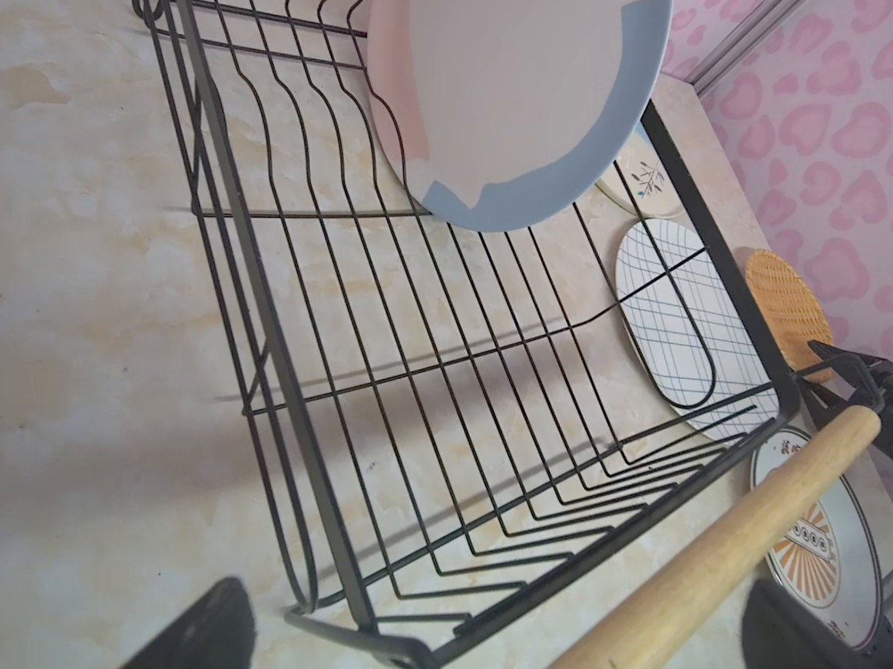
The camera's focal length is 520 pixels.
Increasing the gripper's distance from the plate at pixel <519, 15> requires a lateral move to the left.
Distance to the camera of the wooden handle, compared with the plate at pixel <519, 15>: closer.
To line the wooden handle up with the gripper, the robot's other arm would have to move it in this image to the left.
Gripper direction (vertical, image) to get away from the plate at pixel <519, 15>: down.
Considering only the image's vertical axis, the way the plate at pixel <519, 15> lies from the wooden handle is up.
